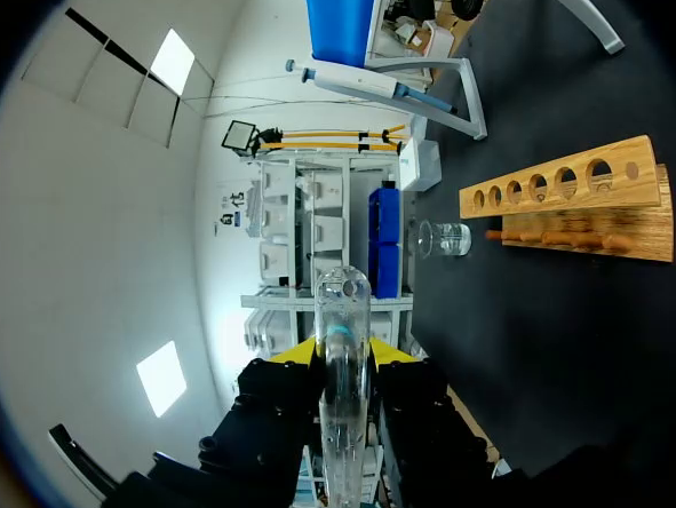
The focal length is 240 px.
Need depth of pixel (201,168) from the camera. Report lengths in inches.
Looks like 91.6 inches.

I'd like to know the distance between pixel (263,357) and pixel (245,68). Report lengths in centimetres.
Somewhere around 334.4 centimetres.

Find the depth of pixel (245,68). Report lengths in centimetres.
222.3 centimetres from the camera.

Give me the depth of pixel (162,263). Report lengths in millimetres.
That's 1858 millimetres.

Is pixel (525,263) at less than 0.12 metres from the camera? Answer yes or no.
No

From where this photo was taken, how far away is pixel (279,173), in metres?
It's roughly 1.800 metres from the lens.

